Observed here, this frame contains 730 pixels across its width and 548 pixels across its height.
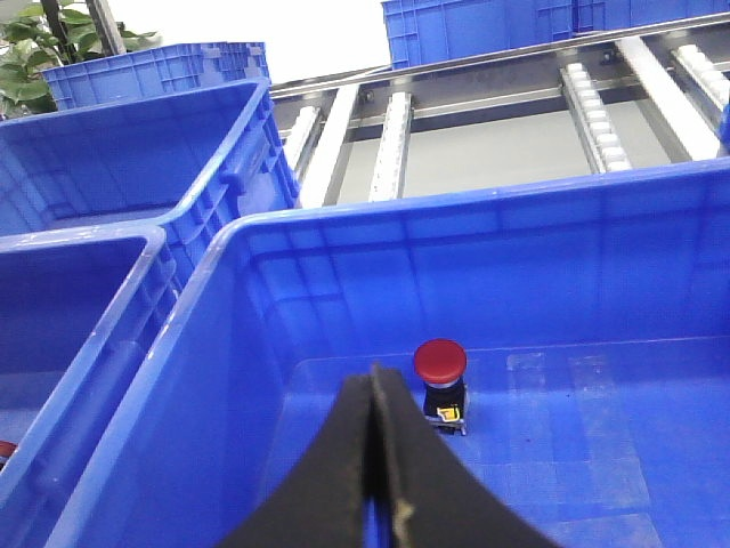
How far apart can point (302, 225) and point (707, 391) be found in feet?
1.072

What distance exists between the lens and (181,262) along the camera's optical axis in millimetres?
477

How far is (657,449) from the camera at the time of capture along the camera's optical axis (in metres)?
0.399

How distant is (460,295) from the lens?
0.456m

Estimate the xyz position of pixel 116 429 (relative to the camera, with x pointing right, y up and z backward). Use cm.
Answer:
(-13.0, -9.0, -30.2)

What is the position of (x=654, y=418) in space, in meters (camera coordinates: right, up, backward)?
(0.214, -0.115, -0.415)

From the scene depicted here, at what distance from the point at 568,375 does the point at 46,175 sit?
0.773 m

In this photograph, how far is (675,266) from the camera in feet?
1.362

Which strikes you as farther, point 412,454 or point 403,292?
point 403,292

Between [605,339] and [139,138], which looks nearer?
[605,339]

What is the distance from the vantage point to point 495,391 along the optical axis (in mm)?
463

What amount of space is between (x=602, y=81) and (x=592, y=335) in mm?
671

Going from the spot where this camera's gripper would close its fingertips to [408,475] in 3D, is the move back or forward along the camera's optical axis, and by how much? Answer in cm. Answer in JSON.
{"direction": "back", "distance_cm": 4.0}

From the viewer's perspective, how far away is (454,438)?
1.444ft

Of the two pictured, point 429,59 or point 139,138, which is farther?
point 429,59

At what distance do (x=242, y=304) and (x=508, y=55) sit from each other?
2.541 feet

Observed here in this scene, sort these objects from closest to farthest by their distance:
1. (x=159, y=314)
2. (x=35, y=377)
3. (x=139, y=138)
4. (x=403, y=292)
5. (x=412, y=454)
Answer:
1. (x=412, y=454)
2. (x=159, y=314)
3. (x=403, y=292)
4. (x=35, y=377)
5. (x=139, y=138)

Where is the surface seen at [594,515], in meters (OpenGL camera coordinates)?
(0.155, -0.169, -0.376)

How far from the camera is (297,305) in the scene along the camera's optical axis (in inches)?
19.14

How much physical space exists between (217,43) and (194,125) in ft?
3.379

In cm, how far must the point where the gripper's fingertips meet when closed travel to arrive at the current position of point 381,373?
1.1

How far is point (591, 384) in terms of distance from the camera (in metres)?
0.448

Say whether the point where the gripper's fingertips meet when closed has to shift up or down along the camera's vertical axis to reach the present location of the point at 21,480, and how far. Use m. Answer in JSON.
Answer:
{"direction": "down", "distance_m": 0.081}

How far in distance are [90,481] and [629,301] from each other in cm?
38.6

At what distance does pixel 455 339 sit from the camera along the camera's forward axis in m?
0.490

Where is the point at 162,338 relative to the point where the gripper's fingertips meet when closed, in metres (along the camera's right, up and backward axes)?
(-0.127, -0.016, -0.236)

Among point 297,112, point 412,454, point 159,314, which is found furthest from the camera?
point 297,112
